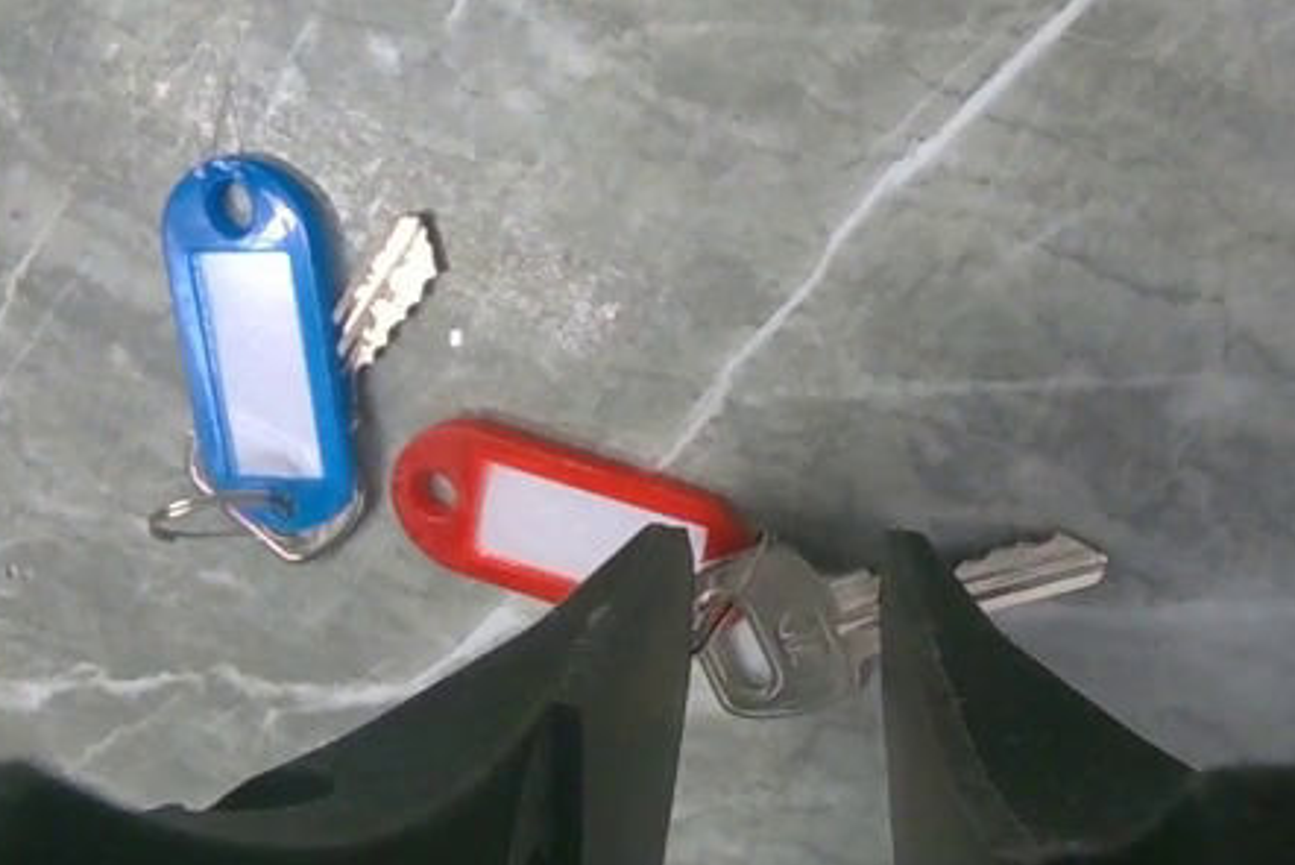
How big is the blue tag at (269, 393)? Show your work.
Physical size ≈ 4.9 cm
Opposite edges: (235, 157), (289, 531)
Apparent size = √((289 - 235)² + (531 - 157)²) = 378 px
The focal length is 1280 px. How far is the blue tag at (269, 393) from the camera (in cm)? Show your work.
Depth = focal length × physical size / apparent size = 1280 × 4.9 / 378 = 16.6 cm
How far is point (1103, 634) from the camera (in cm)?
15.4
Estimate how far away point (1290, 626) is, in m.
0.149
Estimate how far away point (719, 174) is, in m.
0.144
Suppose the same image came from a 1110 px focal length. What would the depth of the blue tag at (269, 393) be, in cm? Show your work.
Depth = focal length × physical size / apparent size = 1110 × 4.9 / 378 = 14.4 cm
